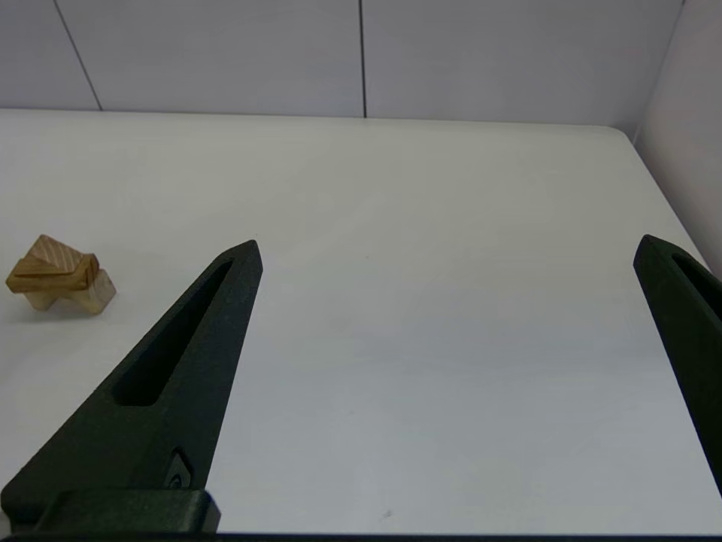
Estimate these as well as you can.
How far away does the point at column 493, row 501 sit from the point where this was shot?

27.4 centimeters

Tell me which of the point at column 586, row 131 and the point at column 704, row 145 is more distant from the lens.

The point at column 586, row 131

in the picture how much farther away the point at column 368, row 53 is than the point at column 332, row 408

26.4 centimeters

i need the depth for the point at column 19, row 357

38.4 centimeters

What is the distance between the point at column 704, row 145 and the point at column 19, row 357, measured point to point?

63.5 centimeters

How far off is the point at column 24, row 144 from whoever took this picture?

65.1 centimeters

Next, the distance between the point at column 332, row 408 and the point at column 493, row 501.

11.7 centimeters

